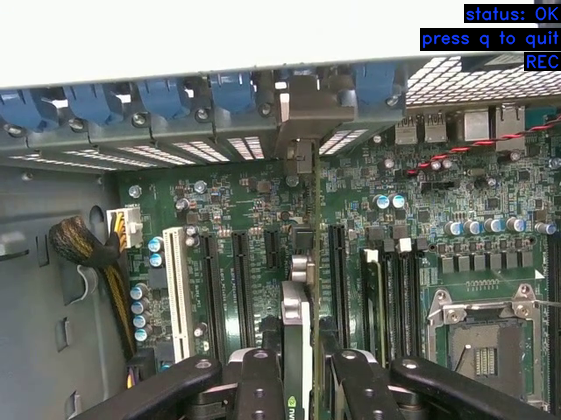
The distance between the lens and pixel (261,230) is 0.222 m.
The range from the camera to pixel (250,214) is 0.221 m.
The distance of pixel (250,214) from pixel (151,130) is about 0.115 m.
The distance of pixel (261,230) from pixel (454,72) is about 0.136 m.
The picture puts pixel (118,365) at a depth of 0.215 m.
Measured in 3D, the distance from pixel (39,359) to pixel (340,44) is 0.172 m.
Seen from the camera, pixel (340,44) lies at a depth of 0.069 m.
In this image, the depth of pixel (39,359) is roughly 0.149 m.
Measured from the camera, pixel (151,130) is 0.112 m away.
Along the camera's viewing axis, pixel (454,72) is 0.134 m out.
